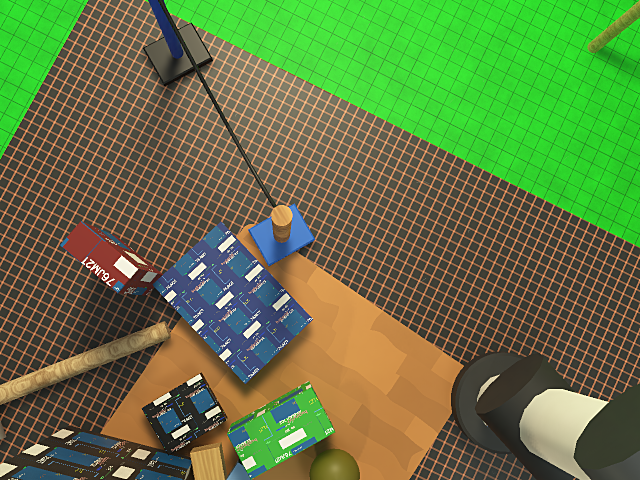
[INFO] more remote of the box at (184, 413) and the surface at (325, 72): The surface at (325, 72).
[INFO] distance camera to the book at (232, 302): 98 cm.
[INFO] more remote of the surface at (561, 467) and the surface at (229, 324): The surface at (229, 324).
